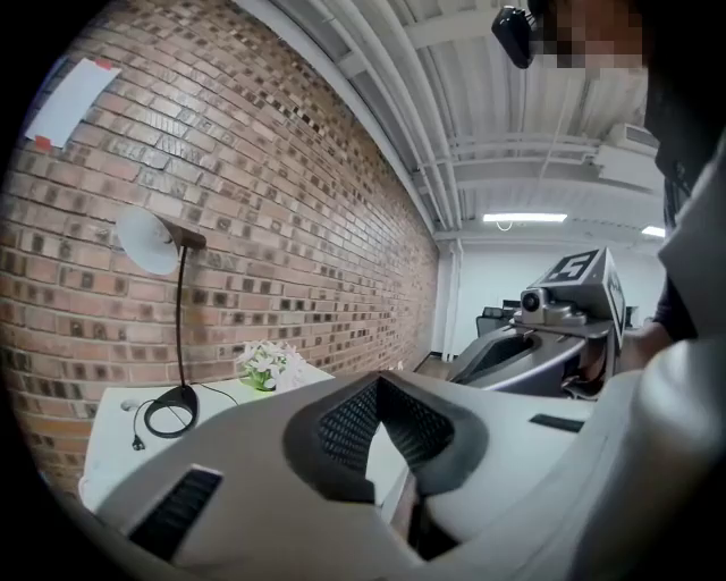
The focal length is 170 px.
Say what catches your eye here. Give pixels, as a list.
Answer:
- lamp [177, 328]

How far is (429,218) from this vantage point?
2.74 meters

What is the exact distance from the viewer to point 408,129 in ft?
3.80

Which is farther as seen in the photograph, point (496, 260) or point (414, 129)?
point (496, 260)

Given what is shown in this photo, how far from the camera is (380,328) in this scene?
1408mm

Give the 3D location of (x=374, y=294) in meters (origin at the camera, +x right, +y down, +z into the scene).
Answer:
(-0.018, 0.083, 1.297)

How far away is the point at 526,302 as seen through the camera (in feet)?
0.43

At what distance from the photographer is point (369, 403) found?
88 mm

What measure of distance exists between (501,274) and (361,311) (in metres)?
3.23

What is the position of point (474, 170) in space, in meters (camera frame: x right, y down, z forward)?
(1.221, -1.420, 1.750)

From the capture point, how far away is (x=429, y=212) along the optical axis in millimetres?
2918

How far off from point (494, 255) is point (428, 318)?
191.0cm

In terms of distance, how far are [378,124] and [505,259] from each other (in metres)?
3.31

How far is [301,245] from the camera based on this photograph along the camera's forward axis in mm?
711

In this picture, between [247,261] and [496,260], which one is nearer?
[247,261]

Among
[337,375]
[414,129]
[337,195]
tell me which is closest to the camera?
[337,195]

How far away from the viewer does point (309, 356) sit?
0.77 m

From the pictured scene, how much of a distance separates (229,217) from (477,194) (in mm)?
3096
